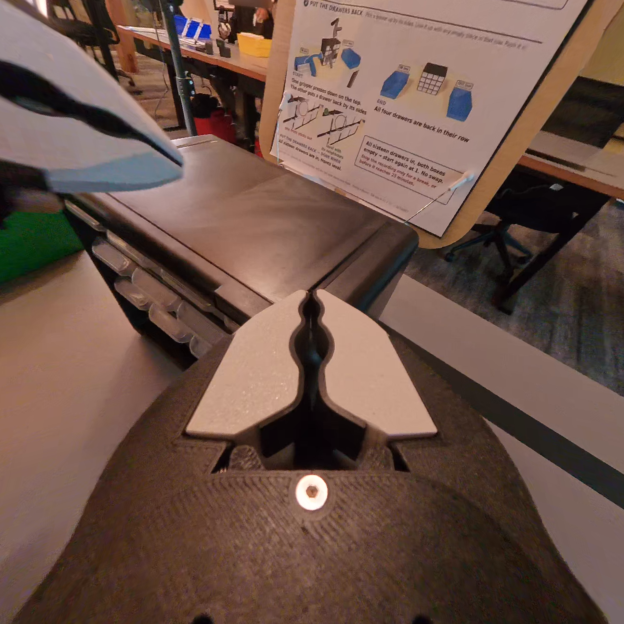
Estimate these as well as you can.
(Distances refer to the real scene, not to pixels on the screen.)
* **straight-line distance the point at (593, 306) to the point at (566, 59):** 2.277 m.
* **straight-line distance the point at (616, 215) to the point at (130, 360):** 4.559 m.
* **straight-line distance the point at (605, 36) to the point at (522, 34):** 6.349 m.
* **the point at (522, 34) distance from viewpoint:** 0.221 m.
* **larger camera distance the point at (593, 306) or the point at (130, 360):** The point at (593, 306).
* **the point at (47, 482) range from camera:** 0.243 m.
* **depth to the point at (616, 215):** 2.898 m.
